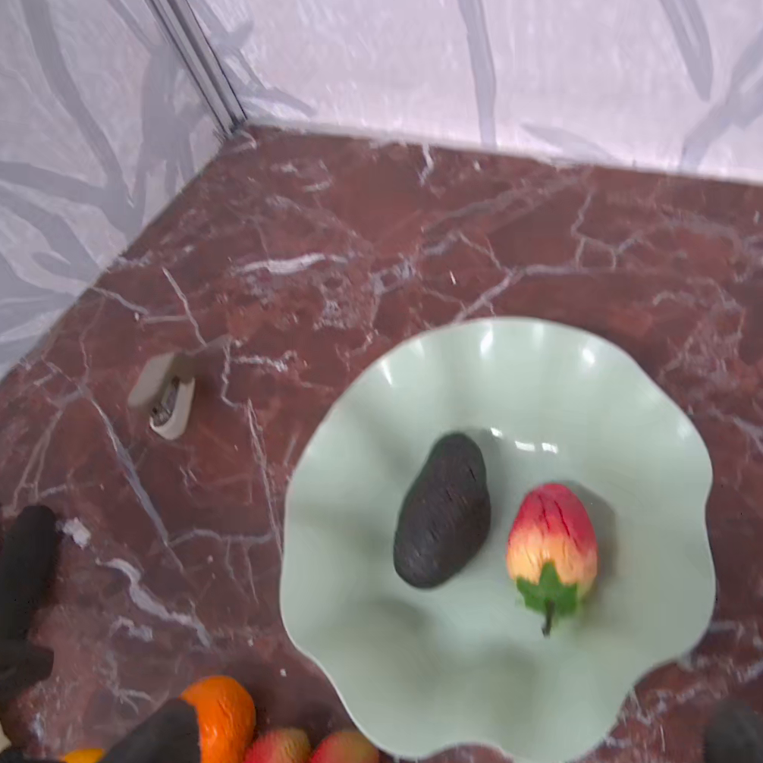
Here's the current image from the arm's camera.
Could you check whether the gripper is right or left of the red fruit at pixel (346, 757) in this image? Right
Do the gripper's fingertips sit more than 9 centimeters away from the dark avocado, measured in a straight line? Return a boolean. True
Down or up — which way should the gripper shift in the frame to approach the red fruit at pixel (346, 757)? Down
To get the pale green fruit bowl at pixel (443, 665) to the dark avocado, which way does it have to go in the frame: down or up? Up
